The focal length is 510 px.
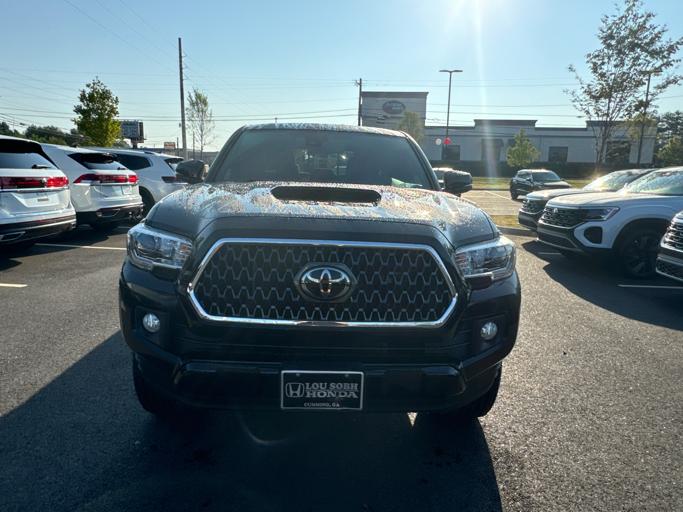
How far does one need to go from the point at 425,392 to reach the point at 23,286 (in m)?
5.59

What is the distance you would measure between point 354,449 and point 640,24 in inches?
788

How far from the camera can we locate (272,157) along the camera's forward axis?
146 inches

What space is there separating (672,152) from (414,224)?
209ft

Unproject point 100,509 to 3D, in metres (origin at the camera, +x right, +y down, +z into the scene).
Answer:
(-1.00, 1.06, 2.12)

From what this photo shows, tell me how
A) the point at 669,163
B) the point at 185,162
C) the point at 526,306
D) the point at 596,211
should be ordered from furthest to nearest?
the point at 669,163
the point at 596,211
the point at 526,306
the point at 185,162

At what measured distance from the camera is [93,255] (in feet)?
26.7

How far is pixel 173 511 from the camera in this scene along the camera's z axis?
2.13m

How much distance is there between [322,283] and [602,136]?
21216 mm

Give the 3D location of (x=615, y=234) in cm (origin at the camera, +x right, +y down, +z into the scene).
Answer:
(407, -33, 755)

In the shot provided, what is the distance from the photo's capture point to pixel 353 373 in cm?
209

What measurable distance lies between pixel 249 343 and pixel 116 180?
8615mm

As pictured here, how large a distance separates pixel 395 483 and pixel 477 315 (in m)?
0.89

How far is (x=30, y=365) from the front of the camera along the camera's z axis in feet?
12.0

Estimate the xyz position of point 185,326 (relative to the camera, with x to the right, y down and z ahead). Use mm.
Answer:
(-658, 295, 2137)

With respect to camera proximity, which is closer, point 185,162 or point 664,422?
point 664,422

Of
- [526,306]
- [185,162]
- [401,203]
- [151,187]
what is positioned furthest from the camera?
[151,187]

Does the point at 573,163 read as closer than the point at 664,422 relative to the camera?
No

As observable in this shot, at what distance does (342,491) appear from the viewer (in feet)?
7.56

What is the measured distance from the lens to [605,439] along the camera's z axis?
111 inches

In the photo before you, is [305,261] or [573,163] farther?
[573,163]

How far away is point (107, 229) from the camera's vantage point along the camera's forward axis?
35.5 ft

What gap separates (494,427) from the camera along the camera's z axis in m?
2.93
